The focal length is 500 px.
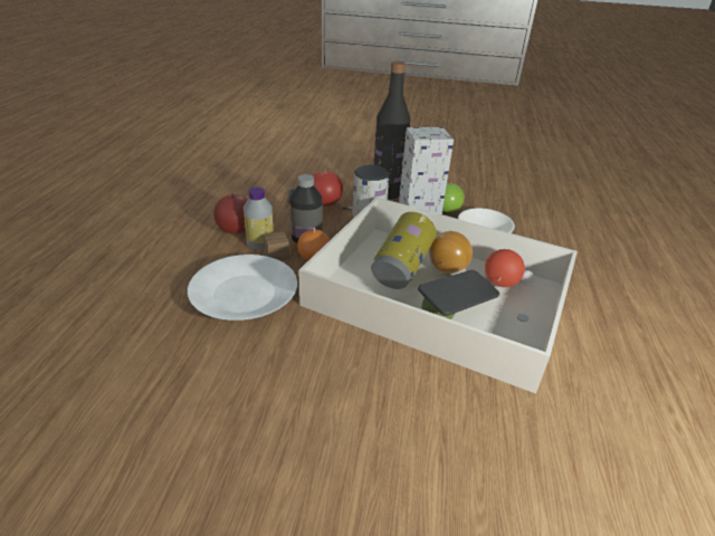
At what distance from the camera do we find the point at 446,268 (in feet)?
3.014

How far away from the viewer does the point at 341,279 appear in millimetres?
921

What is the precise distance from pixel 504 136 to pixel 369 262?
33.48 inches

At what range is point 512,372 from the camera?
72.3 centimetres

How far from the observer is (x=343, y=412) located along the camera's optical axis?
0.680 m

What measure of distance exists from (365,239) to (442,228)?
160 mm

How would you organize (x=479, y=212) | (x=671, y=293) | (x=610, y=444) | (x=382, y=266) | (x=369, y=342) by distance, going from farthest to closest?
(x=479, y=212) → (x=671, y=293) → (x=382, y=266) → (x=369, y=342) → (x=610, y=444)

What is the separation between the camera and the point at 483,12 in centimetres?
193.3

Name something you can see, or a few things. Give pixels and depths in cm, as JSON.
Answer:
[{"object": "block", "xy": [277, 246], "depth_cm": 94.6}, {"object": "bottle", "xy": [392, 131], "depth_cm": 109.8}, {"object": "jar", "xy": [403, 250], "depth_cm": 84.6}, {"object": "box", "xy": [426, 168], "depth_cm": 100.2}]

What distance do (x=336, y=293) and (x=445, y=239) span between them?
9.37 inches

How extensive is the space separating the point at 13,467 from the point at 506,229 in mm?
925

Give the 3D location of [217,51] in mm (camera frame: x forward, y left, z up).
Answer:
(2318, 650, 1002)

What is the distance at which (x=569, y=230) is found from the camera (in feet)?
3.645

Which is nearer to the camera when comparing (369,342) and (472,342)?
(472,342)

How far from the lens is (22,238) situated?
3.251ft

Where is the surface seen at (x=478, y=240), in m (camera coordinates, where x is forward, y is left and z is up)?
(0.974, -0.236, 0.053)

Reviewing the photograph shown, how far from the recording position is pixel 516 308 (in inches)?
34.41

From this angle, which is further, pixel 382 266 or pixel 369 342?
pixel 382 266
